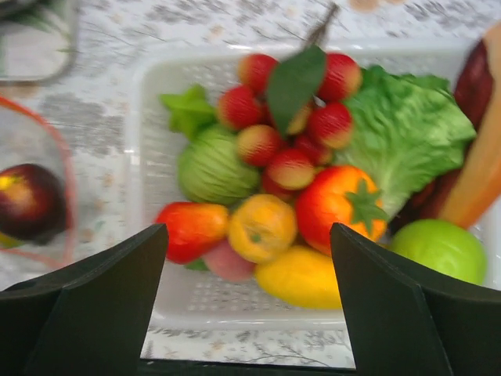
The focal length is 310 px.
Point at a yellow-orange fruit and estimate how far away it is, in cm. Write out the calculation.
Pixel: (262, 227)
Opposite edges: (238, 253), (287, 203)
Apparent size = sqrt((287 - 238)^2 + (253 - 203)^2) = 70 px
Actual size: about 6.1 cm
Distance = focal length * actual size / apparent size = 310 * 6.1 / 70 = 27.0 cm
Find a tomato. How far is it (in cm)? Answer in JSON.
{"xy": [340, 205], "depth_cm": 24.2}
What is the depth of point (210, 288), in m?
0.39
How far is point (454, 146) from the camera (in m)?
0.26
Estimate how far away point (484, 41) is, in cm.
26.2
